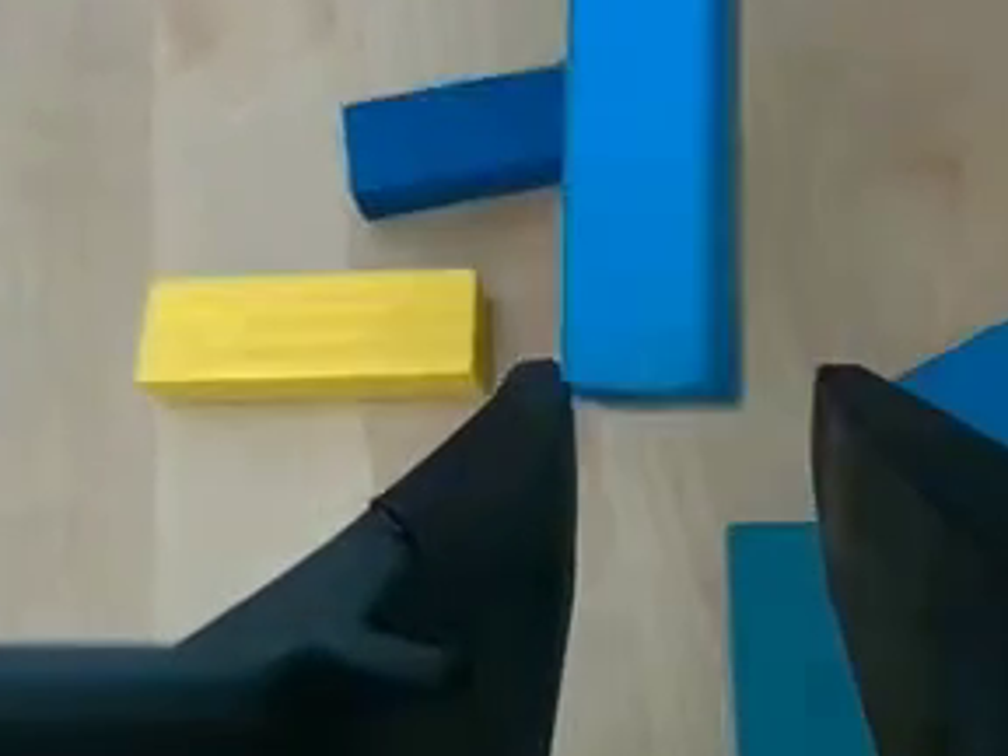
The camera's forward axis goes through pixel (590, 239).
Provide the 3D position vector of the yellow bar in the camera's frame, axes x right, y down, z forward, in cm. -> [-5.0, 2.0, 23.7]
